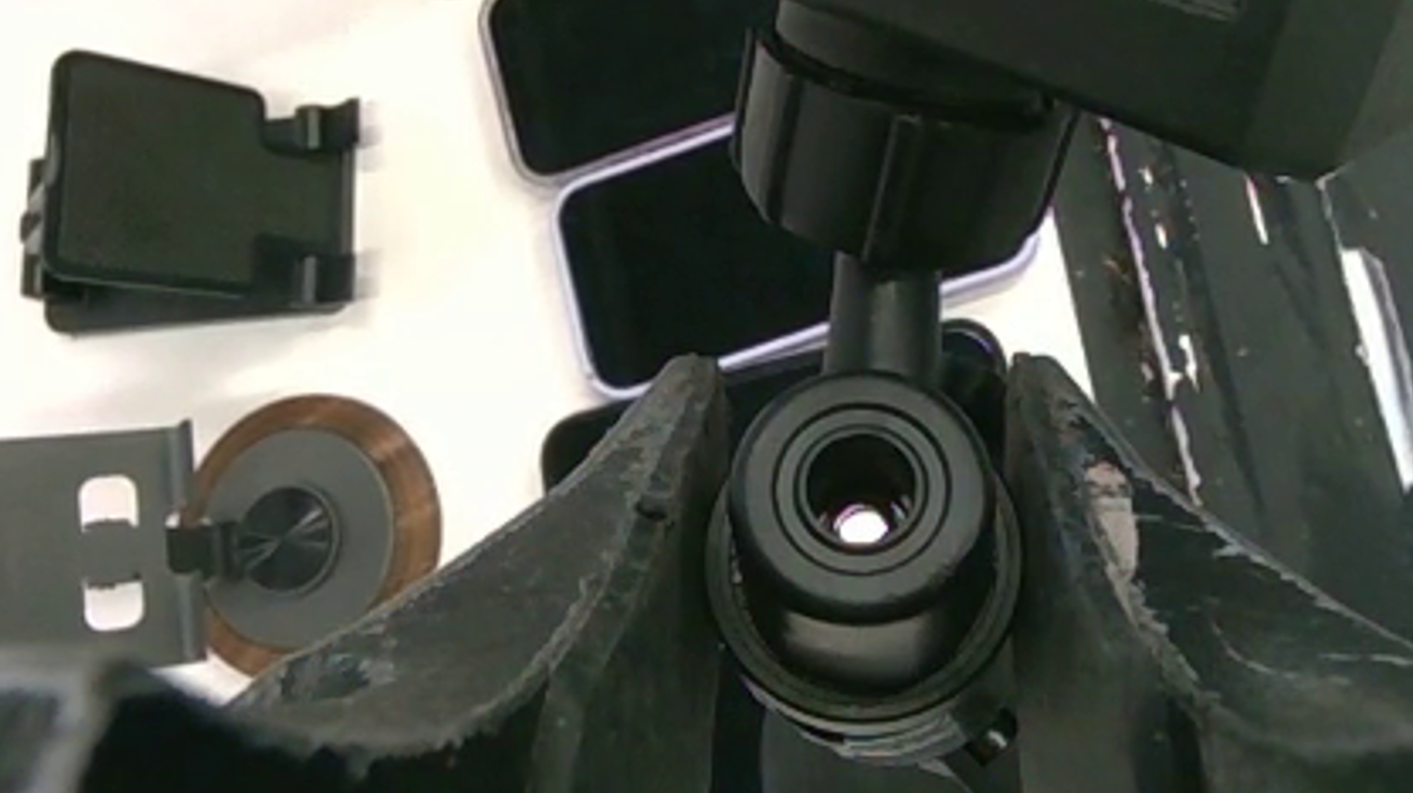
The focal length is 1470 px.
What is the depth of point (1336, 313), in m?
0.437
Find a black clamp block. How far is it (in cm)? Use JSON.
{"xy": [191, 194], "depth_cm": 45.0}
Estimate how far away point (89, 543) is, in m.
0.406
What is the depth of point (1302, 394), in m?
0.434
